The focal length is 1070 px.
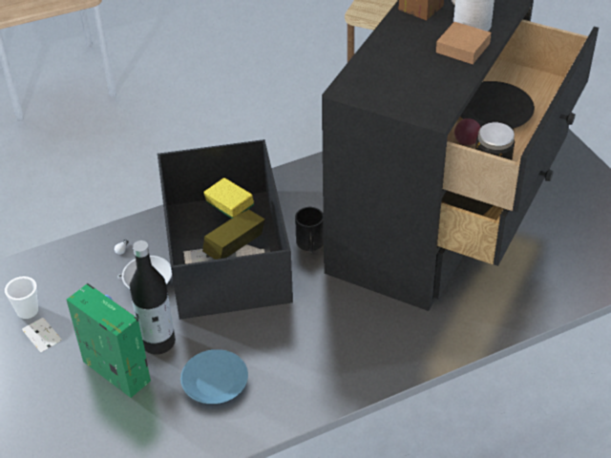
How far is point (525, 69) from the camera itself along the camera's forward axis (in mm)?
2457

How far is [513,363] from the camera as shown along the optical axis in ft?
11.02

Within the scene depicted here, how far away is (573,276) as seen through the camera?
2.48m

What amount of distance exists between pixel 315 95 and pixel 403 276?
6.806 feet

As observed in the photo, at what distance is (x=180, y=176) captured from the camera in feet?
8.58

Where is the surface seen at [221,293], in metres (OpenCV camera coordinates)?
(-0.185, 0.142, 2.375)

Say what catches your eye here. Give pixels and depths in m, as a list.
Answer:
- block (233, 235): 2.428 m

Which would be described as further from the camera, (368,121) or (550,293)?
(550,293)

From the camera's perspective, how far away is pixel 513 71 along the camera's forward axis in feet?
8.05

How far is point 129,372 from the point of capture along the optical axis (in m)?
2.21

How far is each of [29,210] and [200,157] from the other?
1.52m

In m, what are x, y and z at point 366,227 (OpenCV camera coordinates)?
(0.131, -0.003, 2.327)

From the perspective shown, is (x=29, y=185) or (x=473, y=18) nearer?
(x=473, y=18)

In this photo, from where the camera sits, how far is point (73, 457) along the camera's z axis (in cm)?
216.0

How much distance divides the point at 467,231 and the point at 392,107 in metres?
0.32

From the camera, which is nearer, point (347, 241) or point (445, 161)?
point (445, 161)

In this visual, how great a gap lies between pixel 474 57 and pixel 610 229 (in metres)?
0.65

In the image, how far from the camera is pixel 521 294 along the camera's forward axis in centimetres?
244.2
